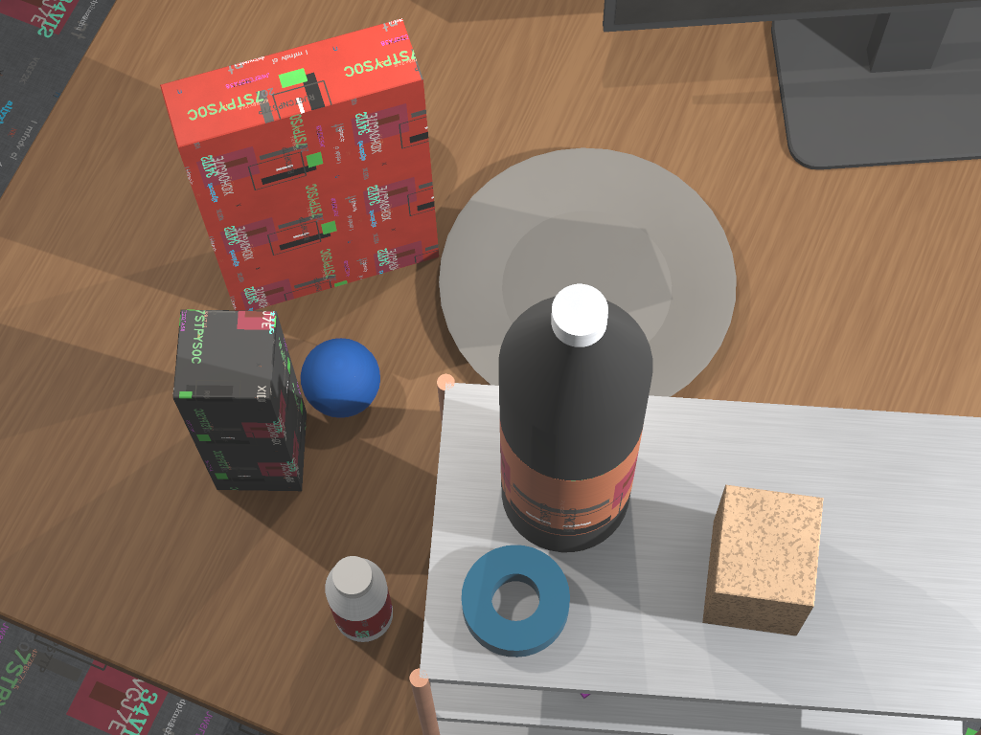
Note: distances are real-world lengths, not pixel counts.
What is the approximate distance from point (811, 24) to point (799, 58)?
39mm

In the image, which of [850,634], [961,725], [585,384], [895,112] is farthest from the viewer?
[895,112]

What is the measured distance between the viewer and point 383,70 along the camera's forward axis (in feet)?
4.494

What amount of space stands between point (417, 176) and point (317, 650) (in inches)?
15.40

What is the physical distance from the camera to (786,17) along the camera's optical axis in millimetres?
1588

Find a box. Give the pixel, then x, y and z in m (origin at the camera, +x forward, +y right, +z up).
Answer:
[240,399], at (1.372, -0.182, -0.023)

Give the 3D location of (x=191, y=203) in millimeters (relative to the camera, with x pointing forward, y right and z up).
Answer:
(1674, -266, 146)

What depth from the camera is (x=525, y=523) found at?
1.242 metres

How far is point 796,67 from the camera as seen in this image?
5.598ft

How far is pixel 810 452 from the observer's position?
1.293 meters

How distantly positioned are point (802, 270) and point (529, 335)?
0.655 meters

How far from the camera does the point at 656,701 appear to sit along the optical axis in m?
1.362

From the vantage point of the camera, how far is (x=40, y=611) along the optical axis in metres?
1.538

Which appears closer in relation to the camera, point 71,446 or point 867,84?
point 71,446

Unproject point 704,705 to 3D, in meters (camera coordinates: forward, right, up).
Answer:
(1.360, 0.155, -0.245)

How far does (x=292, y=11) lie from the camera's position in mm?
1747

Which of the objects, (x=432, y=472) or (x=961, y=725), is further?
(x=432, y=472)

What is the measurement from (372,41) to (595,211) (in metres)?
0.350
